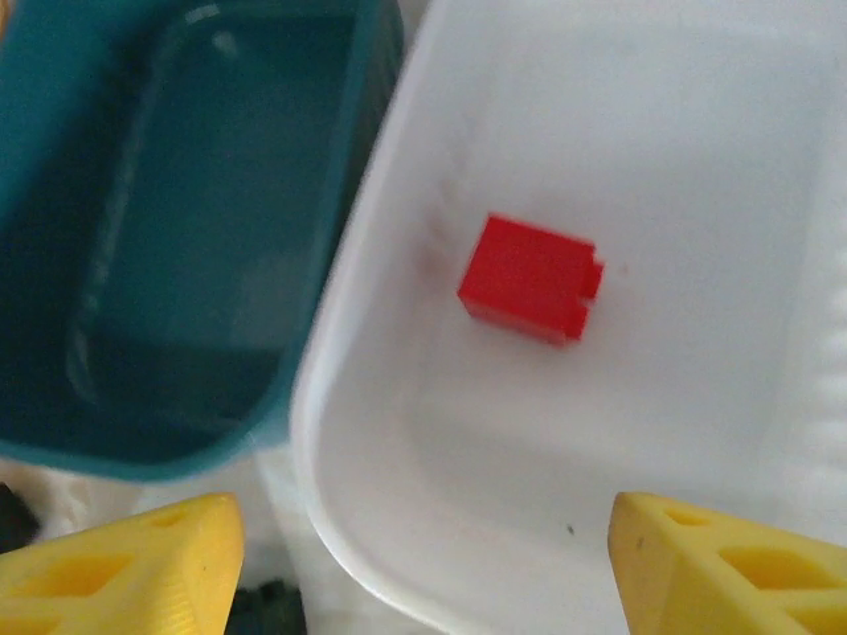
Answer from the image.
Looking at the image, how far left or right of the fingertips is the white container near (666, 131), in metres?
I'd say 0.10 metres to the right.
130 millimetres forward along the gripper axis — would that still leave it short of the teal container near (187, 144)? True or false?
true
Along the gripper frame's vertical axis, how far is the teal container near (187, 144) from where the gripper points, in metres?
Go 0.04 metres up.
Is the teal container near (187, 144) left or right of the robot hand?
Looks like left.
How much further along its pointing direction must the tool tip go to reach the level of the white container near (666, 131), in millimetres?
Estimated 150 millimetres.
